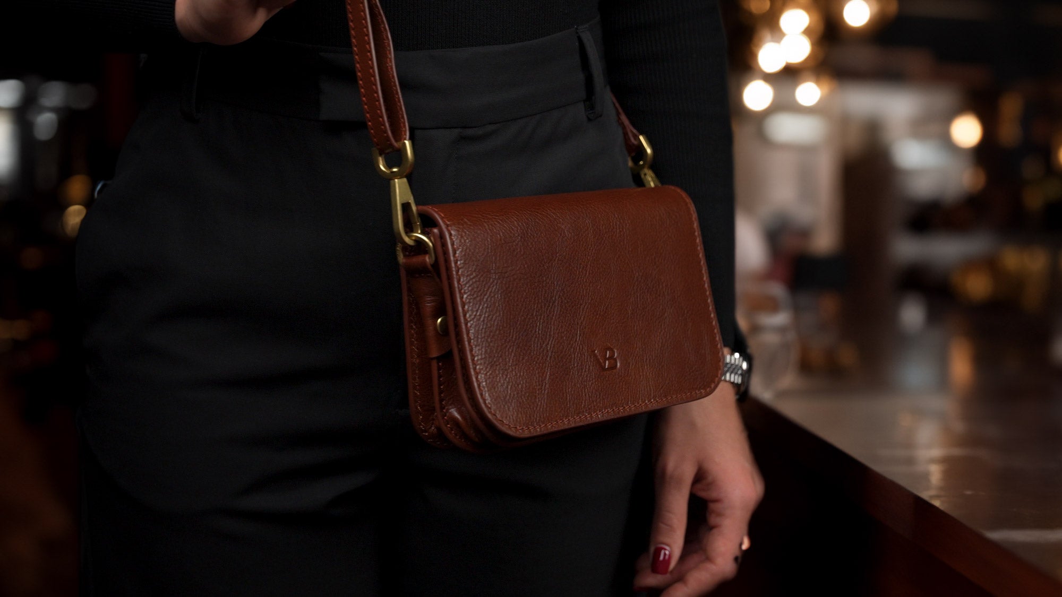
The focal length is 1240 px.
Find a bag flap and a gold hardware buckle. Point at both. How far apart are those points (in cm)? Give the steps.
Bag flap: at (579, 305), depth ≈ 71.1 cm
Gold hardware buckle: at (403, 200), depth ≈ 67.6 cm
Gap across the image ≈ 11.3 cm
Depth gap = 71.1 − 67.6 = 3.5 cm
Straight-line distance = √(gap across the image² + depth gap²) = √(11.3² + 3.5²) = 11.8 cm
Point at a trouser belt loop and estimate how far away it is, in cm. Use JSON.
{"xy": [592, 71], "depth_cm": 75.6}
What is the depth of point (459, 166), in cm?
71.0
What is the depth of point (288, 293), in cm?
69.4
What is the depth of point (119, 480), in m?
0.70
